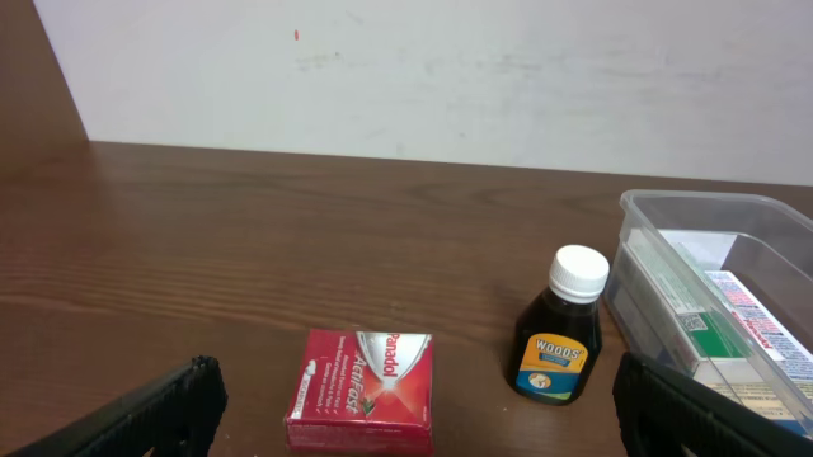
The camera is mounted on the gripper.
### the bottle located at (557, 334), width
About 4.6 centimetres

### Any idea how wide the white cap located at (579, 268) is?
About 2.9 centimetres

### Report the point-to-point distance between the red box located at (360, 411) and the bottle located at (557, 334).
About 12.5 centimetres

